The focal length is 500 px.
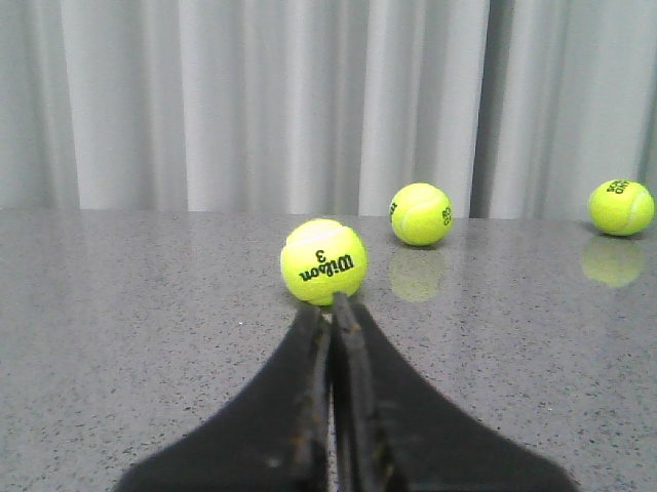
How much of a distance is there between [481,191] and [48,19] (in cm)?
60.2

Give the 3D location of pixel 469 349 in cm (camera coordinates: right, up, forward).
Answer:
(9.5, -8.5, 34.2)

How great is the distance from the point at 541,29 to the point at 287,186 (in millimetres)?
369

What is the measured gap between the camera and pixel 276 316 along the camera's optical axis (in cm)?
38.4

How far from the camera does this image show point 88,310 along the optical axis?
39.0cm

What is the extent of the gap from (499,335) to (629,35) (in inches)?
18.49

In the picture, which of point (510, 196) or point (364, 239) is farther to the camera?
point (510, 196)

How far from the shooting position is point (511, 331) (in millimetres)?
367

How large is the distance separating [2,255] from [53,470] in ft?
1.14

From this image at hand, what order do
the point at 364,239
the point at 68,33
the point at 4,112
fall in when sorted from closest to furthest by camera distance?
the point at 364,239, the point at 68,33, the point at 4,112

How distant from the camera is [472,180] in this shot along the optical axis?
0.69 metres

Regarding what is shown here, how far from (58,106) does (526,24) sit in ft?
1.97

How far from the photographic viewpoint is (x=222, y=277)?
17.98 inches

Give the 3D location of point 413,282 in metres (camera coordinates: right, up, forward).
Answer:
(0.076, -0.053, 0.454)

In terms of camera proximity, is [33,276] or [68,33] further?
[68,33]

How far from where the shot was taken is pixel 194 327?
364 millimetres

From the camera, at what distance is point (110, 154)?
676mm

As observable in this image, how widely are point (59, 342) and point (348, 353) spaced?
0.31 m

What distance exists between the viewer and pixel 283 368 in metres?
0.09

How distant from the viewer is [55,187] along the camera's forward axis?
0.71 metres

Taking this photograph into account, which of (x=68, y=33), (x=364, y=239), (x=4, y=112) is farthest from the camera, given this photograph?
(x=4, y=112)

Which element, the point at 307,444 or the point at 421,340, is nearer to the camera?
the point at 307,444

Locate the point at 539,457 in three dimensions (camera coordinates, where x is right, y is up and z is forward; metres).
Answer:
(0.025, -0.028, 0.062)
